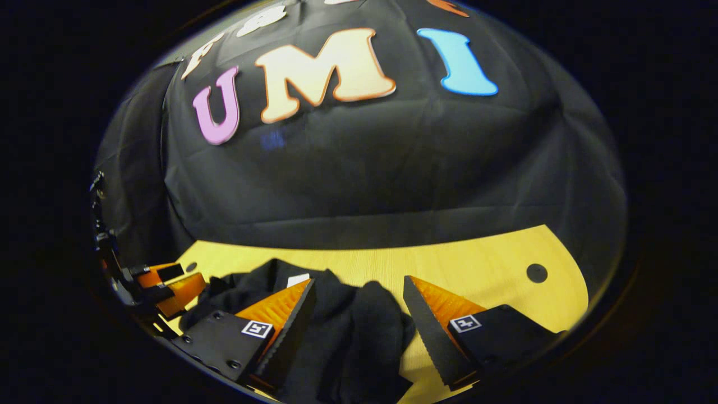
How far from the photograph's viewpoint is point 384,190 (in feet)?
1.56

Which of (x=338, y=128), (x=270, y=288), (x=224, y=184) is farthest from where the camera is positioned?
(x=224, y=184)

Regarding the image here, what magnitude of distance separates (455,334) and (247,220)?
2.229 ft

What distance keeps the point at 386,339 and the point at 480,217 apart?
50.2 cm

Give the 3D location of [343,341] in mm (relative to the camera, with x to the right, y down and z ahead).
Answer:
(-14, 169, 178)

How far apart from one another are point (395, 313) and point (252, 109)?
626 mm

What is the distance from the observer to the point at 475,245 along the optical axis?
0.968 feet

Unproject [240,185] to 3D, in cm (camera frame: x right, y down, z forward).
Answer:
(-37.2, -12.6, 51.1)

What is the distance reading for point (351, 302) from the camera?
0.792 feet

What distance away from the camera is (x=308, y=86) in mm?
337

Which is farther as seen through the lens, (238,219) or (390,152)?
(238,219)

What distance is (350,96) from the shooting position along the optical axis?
34.8 centimetres

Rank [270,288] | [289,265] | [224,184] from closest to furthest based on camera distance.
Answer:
[270,288], [289,265], [224,184]

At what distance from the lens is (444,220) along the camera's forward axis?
0.51 meters

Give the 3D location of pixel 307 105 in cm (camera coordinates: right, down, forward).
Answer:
(-11.7, -32.3, 36.9)

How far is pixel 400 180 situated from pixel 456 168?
0.523 ft

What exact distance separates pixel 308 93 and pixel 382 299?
20.47 inches

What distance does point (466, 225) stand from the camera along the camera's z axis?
505 mm

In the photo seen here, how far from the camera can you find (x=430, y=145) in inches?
15.44

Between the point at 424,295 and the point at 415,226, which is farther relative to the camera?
the point at 415,226

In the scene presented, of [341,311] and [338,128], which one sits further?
[338,128]

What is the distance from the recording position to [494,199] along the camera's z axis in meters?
0.44

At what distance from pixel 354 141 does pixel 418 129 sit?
160 millimetres
